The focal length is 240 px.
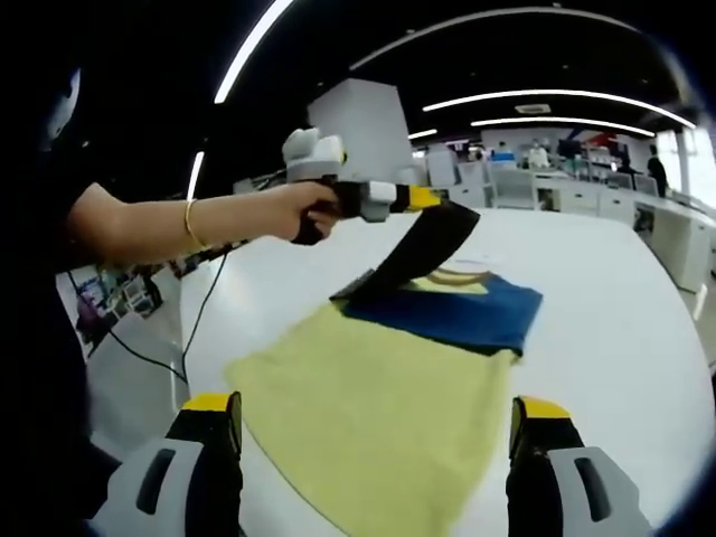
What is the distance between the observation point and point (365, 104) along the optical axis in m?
2.689

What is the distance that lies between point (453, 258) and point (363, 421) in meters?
0.406

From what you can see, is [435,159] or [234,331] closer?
[234,331]

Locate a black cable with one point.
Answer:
(200, 311)

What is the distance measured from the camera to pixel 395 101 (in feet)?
9.680

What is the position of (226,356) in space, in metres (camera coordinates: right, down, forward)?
(-0.266, 0.127, 0.368)

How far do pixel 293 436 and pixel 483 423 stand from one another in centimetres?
19.0

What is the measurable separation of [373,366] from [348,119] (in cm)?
345.7

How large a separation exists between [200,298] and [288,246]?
0.488 metres

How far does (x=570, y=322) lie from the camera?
0.237m

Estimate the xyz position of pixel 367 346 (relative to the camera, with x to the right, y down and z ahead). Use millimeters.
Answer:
(-4, 80, 318)

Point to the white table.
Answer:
(627,324)

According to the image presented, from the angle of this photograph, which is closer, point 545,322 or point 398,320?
point 545,322

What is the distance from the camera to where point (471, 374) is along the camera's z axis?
0.754 feet

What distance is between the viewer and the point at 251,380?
295mm

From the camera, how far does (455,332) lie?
0.945ft

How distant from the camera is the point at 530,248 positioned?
0.457 metres

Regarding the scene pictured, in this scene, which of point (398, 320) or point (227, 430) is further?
point (398, 320)

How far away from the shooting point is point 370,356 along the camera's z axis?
11.71 inches
